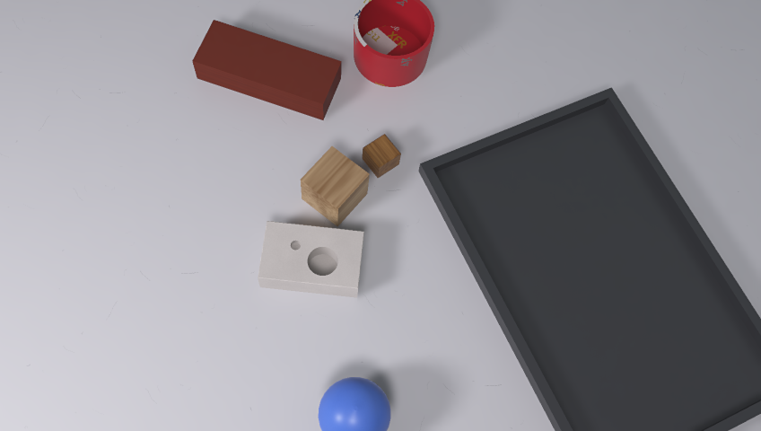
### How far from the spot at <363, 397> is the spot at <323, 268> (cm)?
around 12 centimeters

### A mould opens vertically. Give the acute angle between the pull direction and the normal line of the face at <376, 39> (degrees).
around 0°

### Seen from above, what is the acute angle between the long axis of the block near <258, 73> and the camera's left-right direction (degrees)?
around 19°

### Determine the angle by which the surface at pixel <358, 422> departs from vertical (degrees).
around 68°

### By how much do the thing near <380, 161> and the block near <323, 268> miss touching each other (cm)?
around 6 centimeters

